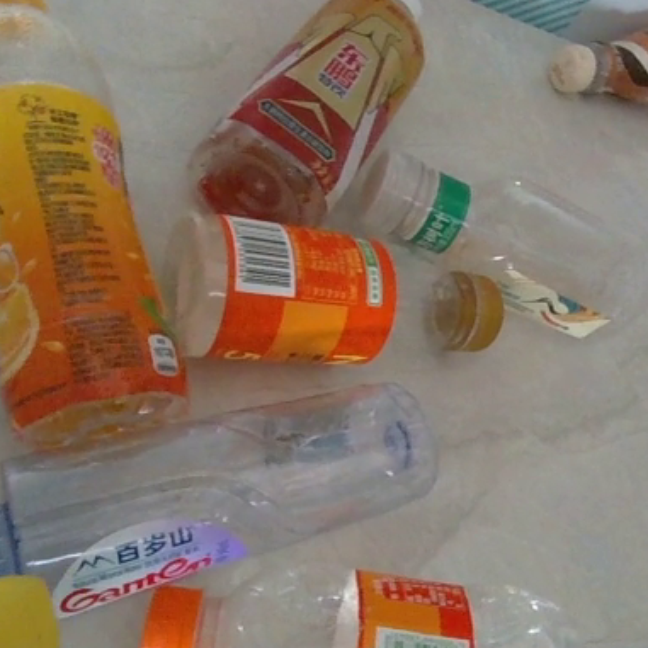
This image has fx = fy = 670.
Question: If the tall orange juice bottle at pixel <53, 255> were moved to the other side of the red-label bottle at pixel <317, 102>, which way would it travel in the picture, left or right?
Answer: right

Question: Were the wrist camera rolled upside down about its lens axis, would the tall orange juice bottle at pixel <53, 255> show up to the right or left of the red-label bottle at pixel <317, 102>?
Answer: right

